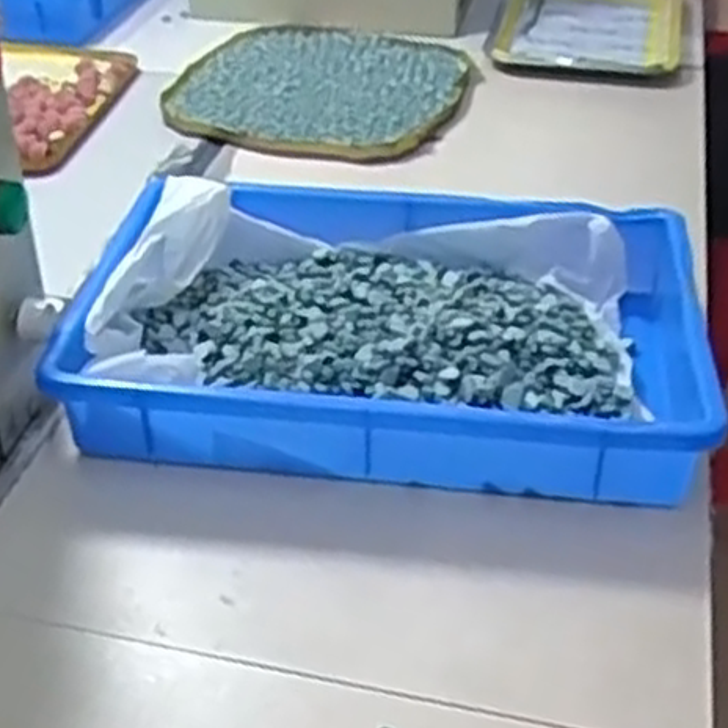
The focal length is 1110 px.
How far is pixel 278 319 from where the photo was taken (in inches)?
27.47

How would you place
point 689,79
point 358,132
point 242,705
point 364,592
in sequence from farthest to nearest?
1. point 689,79
2. point 358,132
3. point 364,592
4. point 242,705

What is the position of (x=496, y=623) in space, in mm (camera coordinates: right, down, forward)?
(64, 126, 539)

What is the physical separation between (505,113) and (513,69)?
0.213 feet

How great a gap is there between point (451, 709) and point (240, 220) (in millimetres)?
391

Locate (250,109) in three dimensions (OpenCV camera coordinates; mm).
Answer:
(-105, -233, 1030)

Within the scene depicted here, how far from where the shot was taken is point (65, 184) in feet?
3.029

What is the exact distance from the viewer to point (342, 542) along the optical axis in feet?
1.919

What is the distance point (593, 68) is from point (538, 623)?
735mm

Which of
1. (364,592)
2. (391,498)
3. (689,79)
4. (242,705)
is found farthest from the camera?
(689,79)

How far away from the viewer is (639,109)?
1100 millimetres

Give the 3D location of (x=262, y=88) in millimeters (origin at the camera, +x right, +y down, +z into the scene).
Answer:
(-97, -261, 1068)

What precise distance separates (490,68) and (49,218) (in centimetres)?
46.9

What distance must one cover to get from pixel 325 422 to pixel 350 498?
5.4 centimetres

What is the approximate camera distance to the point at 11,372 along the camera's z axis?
62.6cm

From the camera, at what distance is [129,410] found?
1.983 feet

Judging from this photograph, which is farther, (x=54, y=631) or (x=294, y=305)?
(x=294, y=305)

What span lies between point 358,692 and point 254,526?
123 millimetres

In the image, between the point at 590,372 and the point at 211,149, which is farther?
the point at 211,149

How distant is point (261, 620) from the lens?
0.541 m

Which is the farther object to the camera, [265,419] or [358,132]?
[358,132]

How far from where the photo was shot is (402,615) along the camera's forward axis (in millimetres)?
543

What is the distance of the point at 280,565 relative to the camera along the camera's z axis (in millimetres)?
569
